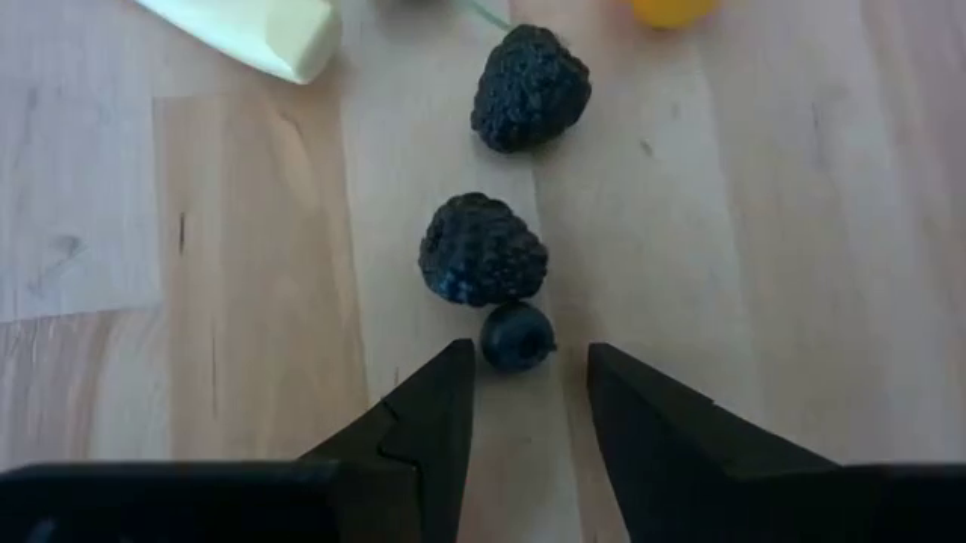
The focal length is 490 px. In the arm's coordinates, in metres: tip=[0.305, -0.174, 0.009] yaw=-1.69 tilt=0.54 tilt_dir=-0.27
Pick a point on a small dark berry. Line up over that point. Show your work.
Small dark berry: at (516, 335)
Spot straight below the gripper: (532, 361)
Error right in the picture ~ -0.006 m
Error up in the picture ~ 0.004 m
Picture right, in the arm's axes = (cos(yaw), sin(yaw)) = (cos(-1.69), sin(-1.69)) = (-0.119, -0.993)
Picture up, in the arm's axes = (-sin(yaw), cos(yaw)) = (0.993, -0.119)
Move = error right * picture right + error up * picture up = -0.006 * (-0.119, -0.993) + 0.004 * (0.993, -0.119) = (0.005, 0.005) m
Goal = tip + move = (0.305, -0.174) + (0.005, 0.005) = (0.310, -0.169) m
Length of the move = sqrt(0.005**2 + 0.005**2) = 0.007 m
Lined up to begin with (within 0.02 m)? 0.007 < 0.02, so yes
